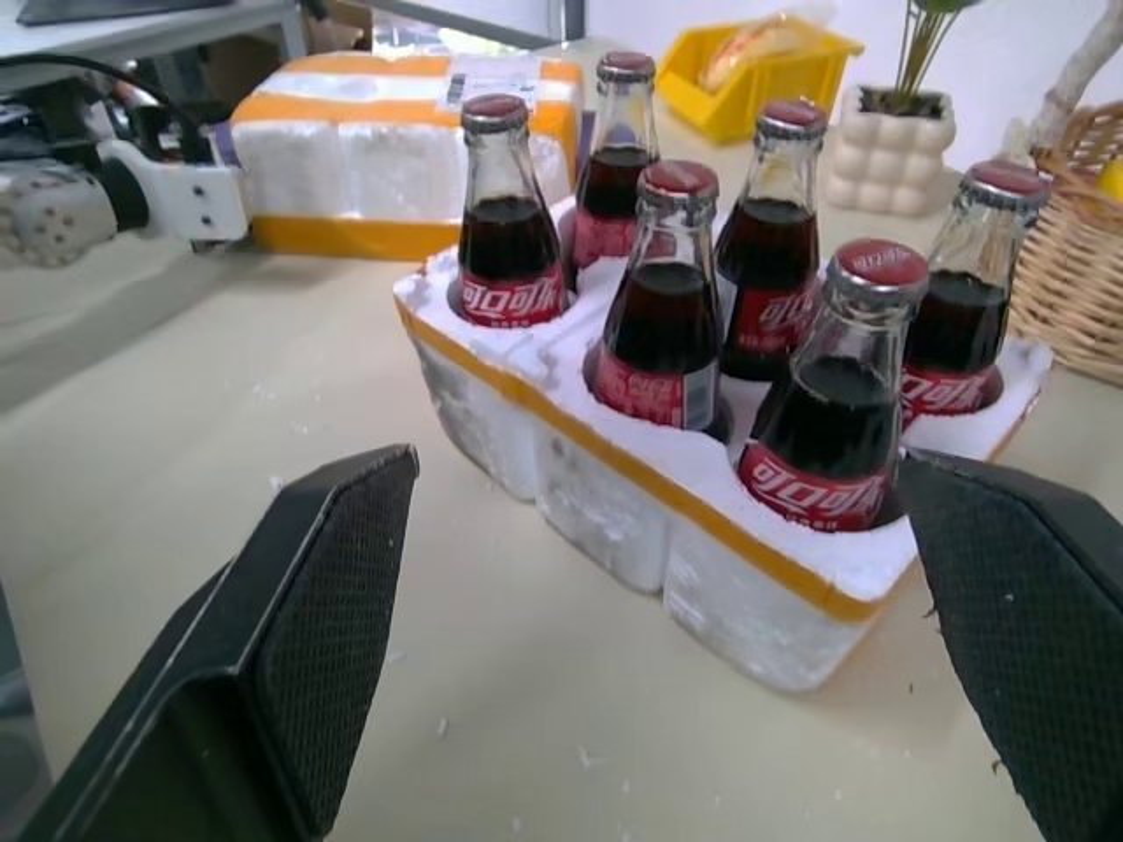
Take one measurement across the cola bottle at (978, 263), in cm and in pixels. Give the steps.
Real size ≈ 9.3 cm
Edge pixels: (942, 414), (1003, 161)
Size in the image = √((1003 - 942)² + (414 - 161)²) = 260 px
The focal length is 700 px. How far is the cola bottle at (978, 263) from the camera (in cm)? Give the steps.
Distance = focal length × real size / size in the image = 700 × 9.3 / 260 = 25.0 cm
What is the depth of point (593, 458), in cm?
26.4
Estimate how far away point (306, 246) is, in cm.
53.4
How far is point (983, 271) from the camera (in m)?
0.247
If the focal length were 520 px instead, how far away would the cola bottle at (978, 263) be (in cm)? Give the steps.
Distance = focal length × real size / size in the image = 520 × 9.3 / 260 = 18.6 cm
